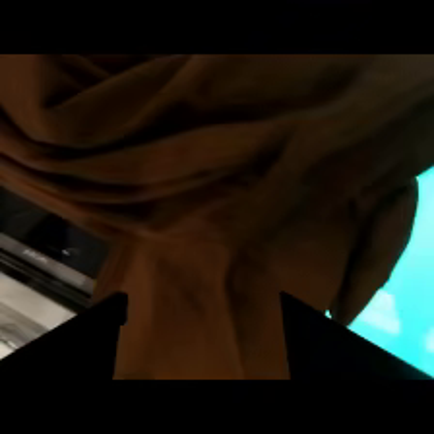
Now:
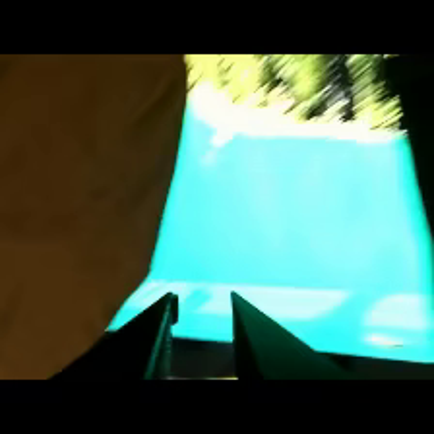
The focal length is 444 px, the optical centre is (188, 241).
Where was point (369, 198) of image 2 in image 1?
out of view
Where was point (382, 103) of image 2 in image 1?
out of view
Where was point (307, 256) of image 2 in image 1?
out of view
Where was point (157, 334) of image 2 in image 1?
on the gripper
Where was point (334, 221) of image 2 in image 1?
out of view
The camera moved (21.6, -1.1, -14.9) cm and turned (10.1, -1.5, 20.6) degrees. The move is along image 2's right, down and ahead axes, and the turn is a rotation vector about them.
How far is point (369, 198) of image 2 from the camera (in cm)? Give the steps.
In image 1: out of view, so can't triangulate
Estimated depth: about 30.6 cm
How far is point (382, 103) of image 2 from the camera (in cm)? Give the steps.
In image 1: out of view, so can't triangulate
Estimated depth: about 28.9 cm
